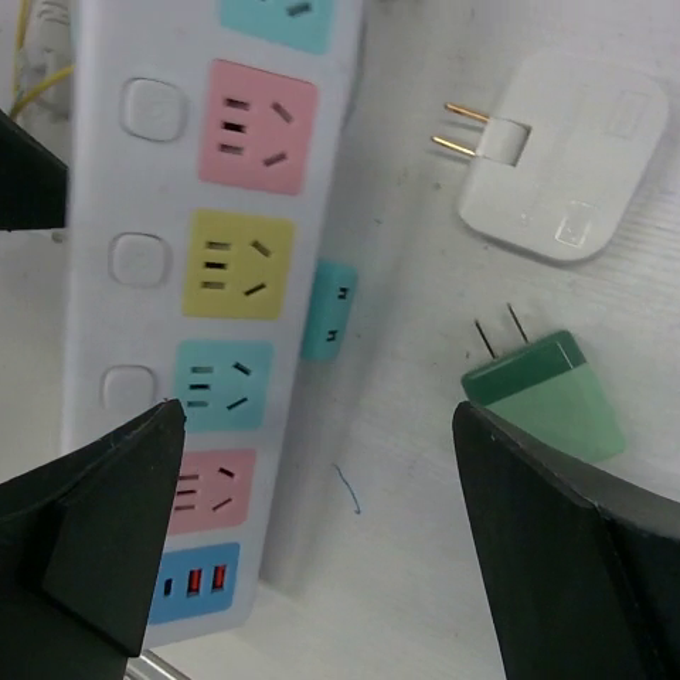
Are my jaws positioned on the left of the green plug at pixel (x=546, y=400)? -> Yes
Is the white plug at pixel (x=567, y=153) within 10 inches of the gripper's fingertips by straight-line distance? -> Yes
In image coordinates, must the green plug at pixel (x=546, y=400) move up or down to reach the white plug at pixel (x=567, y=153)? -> Up
